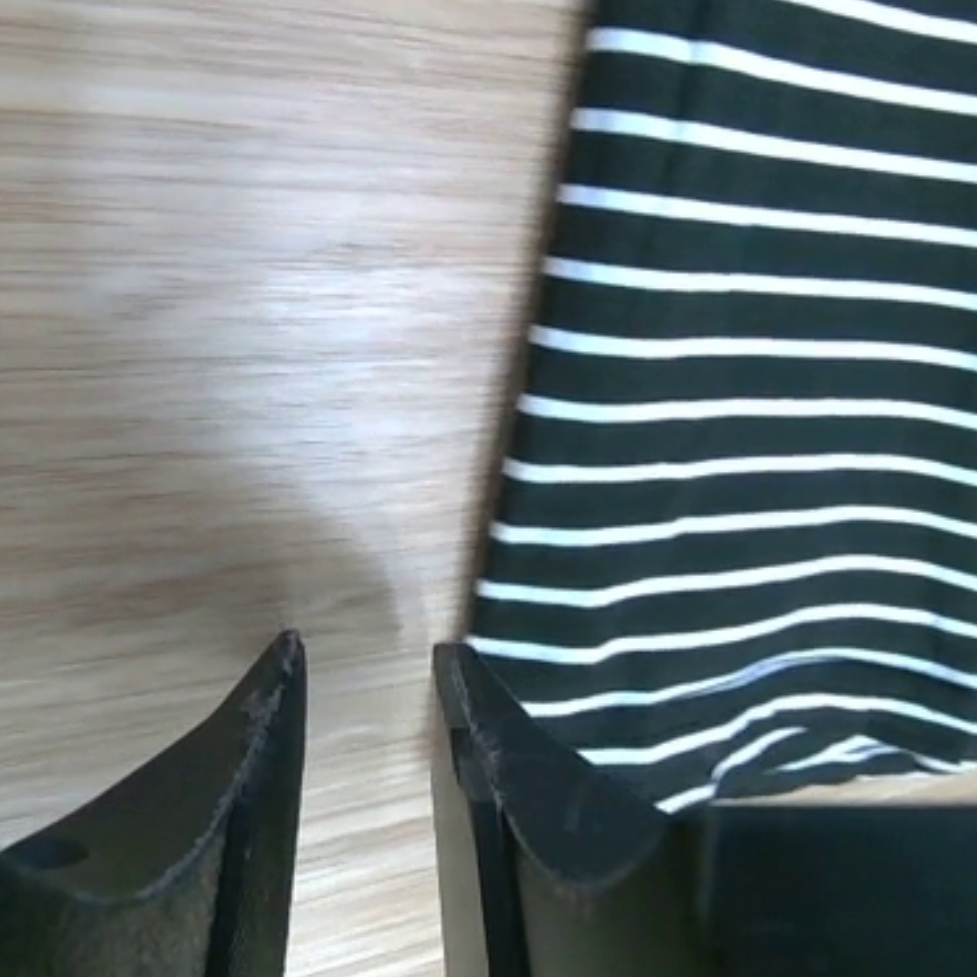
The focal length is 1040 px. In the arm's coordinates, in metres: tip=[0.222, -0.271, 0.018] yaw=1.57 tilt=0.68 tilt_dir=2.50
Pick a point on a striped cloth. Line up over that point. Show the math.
Striped cloth: at (870, 481)
Going straight down, the gripper lands at: (350, 643)
Gap right in the image ≈ 0.099 m
Gap up in the image ≈ 0.015 m
Image right, in the arm's axes = (cos(yaw), sin(yaw)) = (cos(1.57), sin(1.57)) = (0.001, 1.000)
Image up, in the arm's axes = (-sin(yaw), cos(yaw)) = (-1.000, 0.001)
Move = gap right · image right + gap up · image up = 0.099 · (0.001, 1.000) + 0.015 · (-1.000, 0.001) = (-0.015, 0.099) m
Target = tip + move = (0.222, -0.271) + (-0.015, 0.099) = (0.207, -0.172) m
Length of the move = √((-0.015)² + 0.099²) = 0.100 m
Already lined up (within 0.02 m)? 0.100 ≥ 0.02, so no
